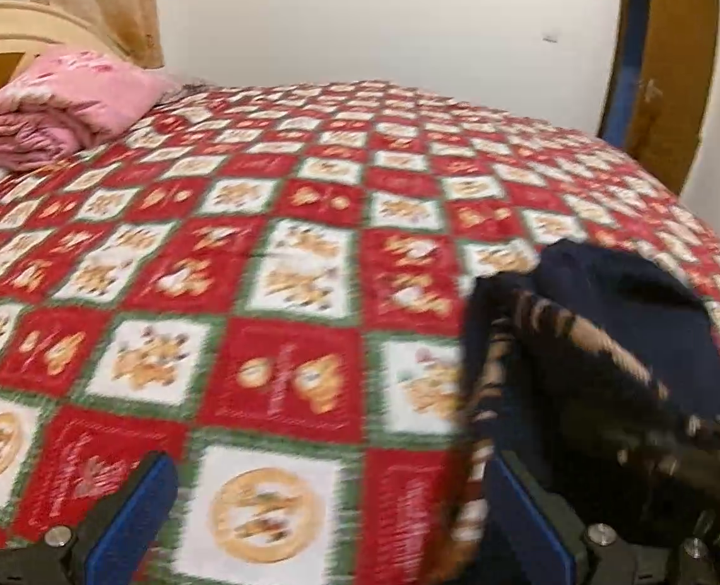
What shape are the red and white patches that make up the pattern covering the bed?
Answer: square
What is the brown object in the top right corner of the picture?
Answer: a door
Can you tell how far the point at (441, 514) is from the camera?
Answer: 170 mm
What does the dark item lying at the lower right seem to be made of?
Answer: fabric
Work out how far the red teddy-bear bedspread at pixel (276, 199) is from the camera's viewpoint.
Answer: 427 mm
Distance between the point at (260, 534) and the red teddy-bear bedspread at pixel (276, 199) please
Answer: 357 mm
